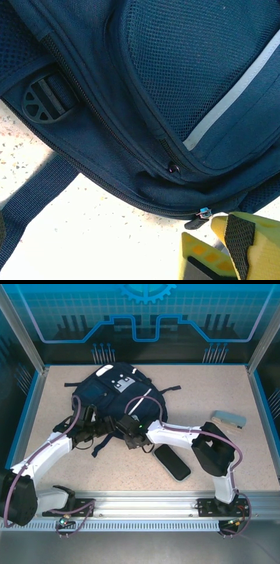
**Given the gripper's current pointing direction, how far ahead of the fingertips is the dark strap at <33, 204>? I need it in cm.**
6.6 cm

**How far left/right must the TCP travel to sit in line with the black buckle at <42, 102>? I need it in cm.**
Left by 4.6 cm

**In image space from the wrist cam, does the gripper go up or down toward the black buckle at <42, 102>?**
Up

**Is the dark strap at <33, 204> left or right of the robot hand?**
Left

